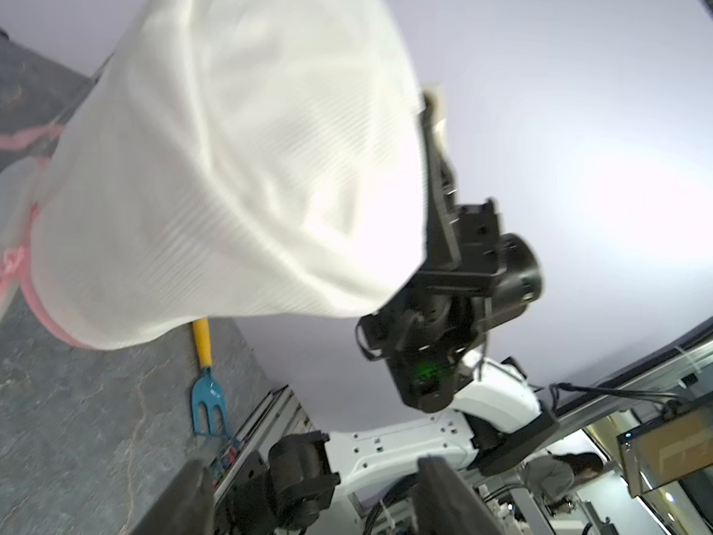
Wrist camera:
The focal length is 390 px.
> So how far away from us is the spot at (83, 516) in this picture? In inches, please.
13.3 in.
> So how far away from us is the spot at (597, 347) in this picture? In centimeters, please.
73.4 cm.
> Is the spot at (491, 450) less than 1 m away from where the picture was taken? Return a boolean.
True
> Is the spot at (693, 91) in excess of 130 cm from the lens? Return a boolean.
False
